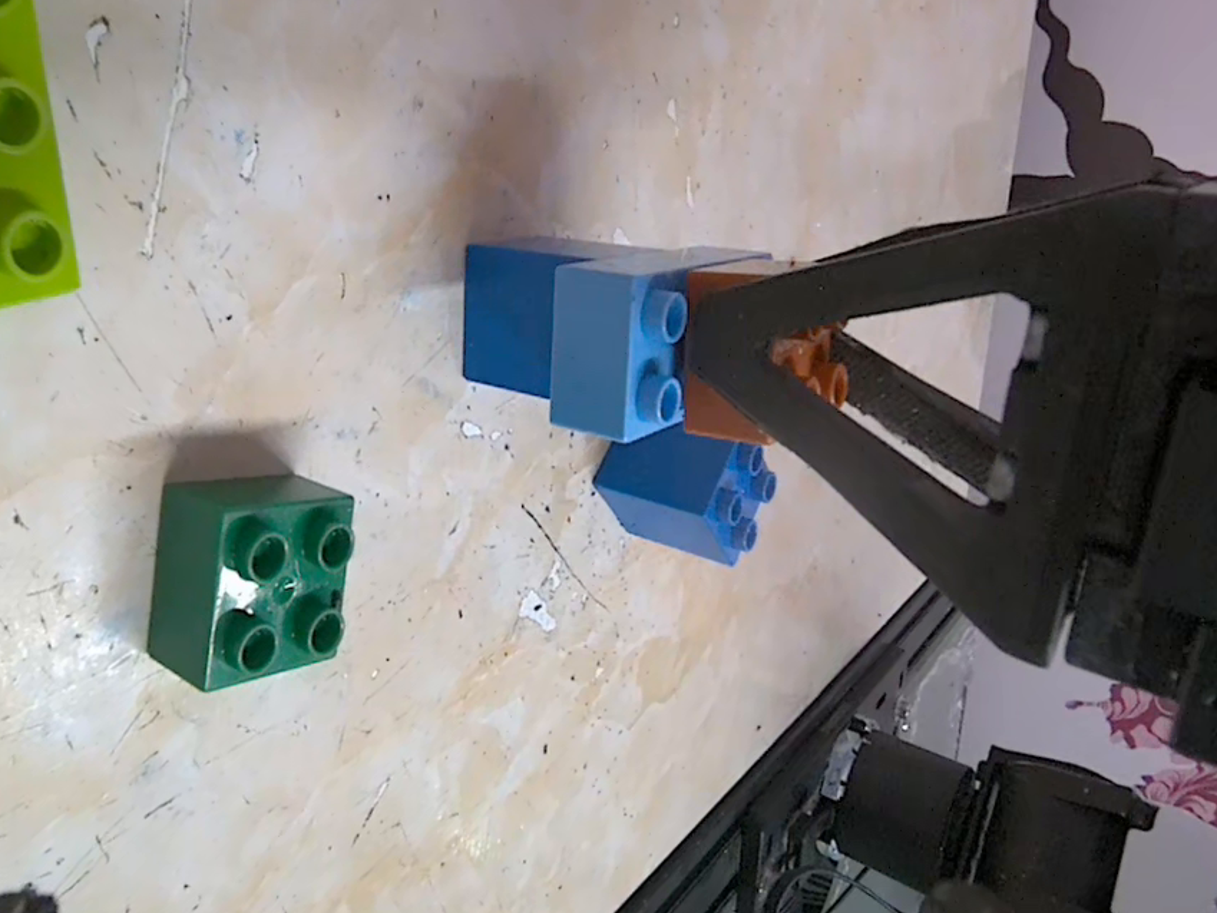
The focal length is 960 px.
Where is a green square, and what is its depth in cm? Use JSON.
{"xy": [251, 562], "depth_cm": 17.4}
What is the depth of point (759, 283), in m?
0.180
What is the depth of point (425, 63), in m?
0.212
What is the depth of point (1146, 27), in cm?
63.0
